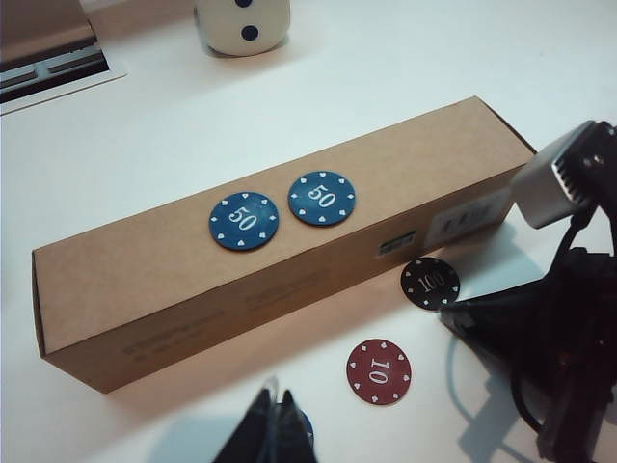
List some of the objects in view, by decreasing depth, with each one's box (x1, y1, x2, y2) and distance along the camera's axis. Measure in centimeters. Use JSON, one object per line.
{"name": "large white die", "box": [196, 0, 290, 56], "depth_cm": 39.8}
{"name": "black poker chip", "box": [400, 258, 460, 311], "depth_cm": 29.4}
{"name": "red poker chip", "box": [346, 339, 412, 405], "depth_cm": 26.4}
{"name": "blue poker chip", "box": [288, 171, 356, 226], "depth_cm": 24.9}
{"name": "blue poker chip", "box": [209, 192, 279, 251], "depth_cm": 24.1}
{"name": "brown cardboard box", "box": [33, 97, 532, 392], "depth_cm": 21.8}

